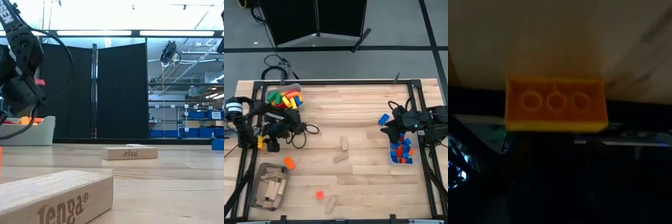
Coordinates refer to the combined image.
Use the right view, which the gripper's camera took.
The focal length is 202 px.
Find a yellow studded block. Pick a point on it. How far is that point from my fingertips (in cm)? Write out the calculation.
Where the fingertips would meet: at (560, 149), depth ≈ 11.0 cm
Yellow studded block: at (555, 104), depth ≈ 12.4 cm
Forward = object depth − fingertip depth = 12.4 − 11.0 = 1.4 cm
Right of the fingertips ≈ -0.2 cm
Down from the fingertips ≈ -2.5 cm
Distance = √(forward² + right² + down²) = √(1.4² + (-0.2)² + (-2.5)²) = 2.9 cm
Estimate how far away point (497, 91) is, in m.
0.150
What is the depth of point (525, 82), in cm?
13.0
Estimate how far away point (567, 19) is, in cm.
8.6
